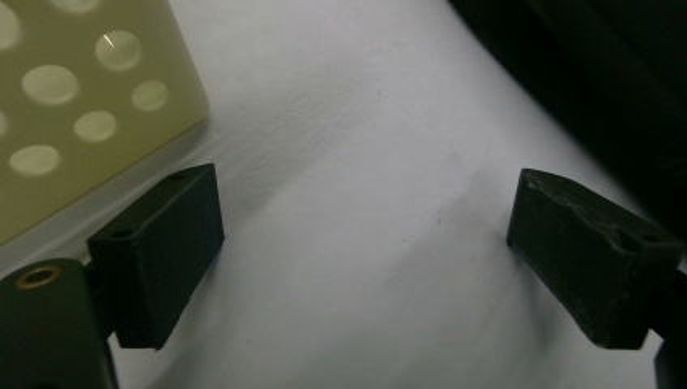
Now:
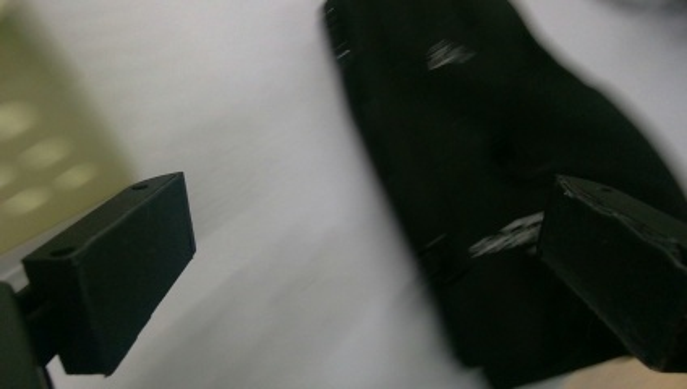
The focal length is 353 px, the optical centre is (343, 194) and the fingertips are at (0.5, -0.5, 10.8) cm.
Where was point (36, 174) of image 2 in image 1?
[104, 82]
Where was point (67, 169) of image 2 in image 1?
[139, 83]
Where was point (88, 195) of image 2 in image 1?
[162, 125]
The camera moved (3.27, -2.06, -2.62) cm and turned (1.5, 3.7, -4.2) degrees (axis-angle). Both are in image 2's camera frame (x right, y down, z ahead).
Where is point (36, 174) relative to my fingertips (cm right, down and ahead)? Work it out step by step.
Match in image 1: (104, 82)
Lens distortion: small
With the camera's turn undone = (104, 82) rotated by (-1.5, -3.7, 4.2) degrees = (81, 68)
Shift in y = 68 - 174 = -106 px
Pixels from centre = 68 - 194 = -126 px
Depth = (focal length × move down - pixels from centre × move ahead) / shift = (353 × (-2.06) - (-126) × (-2.62)) / (-106) = (-727.18 - 330.12) / (-106) = -1057.3 / (-106) = 10.0 cm
Right of the camera = (x - centre x) × depth / focal length = (36 - 343) × 10.0 / 353 = -8.7 cm
Down from the camera = (y - centre y) × depth / focal length = (174 - 194) × 10.0 / 353 = -0.6 cm
Offset = (right, down, depth) - fingertips = (-8.7, -0.6, 10.0) - (0.5, -0.5, 10.8) = (-9.2, -0.1, -0.8) cm
Is that point where the fingertips would close? no
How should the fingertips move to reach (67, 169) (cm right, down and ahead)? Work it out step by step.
Match in image 1: (139, 83)
Lens distortion: small
With the camera's turn undone = (139, 83) rotated by (-1.5, -3.7, 4.2) degrees = (118, 73)
Shift in y = 73 - 169 = -96 px
Pixels from centre = 73 - 194 = -121 px
Depth = (focal length × move down - pixels from centre × move ahead) / shift = (353 × (-2.06) - (-121) × (-2.62)) / (-96) = (-727.18 - 317.02) / (-96) = -1044.2 / (-96) = 10.9 cm
Right of the camera ≈ -8.7 cm
Down from the camera ≈ -0.8 cm
Offset = (right, down, depth) - fingertips = (-8.7, -0.8, 10.9) - (0.5, -0.5, 10.8) = (-9.2, -0.3, 0.1) cm
Is that point where the fingertips would close? no
